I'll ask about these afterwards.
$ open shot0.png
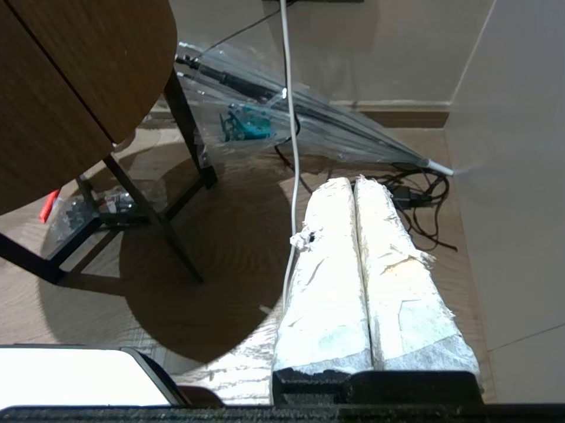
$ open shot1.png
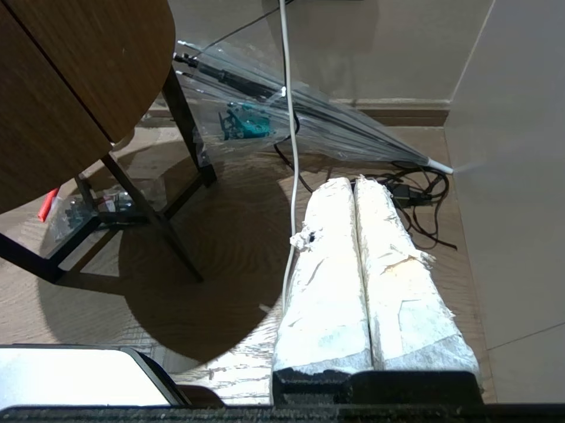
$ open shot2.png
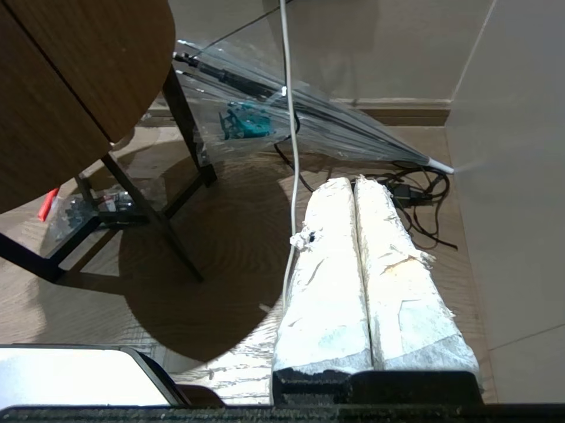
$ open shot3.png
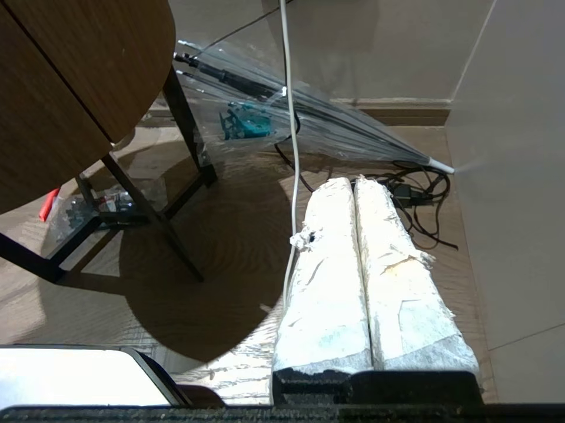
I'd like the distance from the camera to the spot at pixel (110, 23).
Around 11.8 in

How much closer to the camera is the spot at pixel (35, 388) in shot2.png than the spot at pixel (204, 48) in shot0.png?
11.8 in

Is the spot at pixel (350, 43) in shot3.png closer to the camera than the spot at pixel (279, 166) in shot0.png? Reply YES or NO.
YES

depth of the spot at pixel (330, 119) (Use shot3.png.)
Around 30.4 in

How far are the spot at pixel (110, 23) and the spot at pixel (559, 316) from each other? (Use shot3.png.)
Around 22.4 in

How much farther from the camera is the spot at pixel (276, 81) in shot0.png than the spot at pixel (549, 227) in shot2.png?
12.0 in

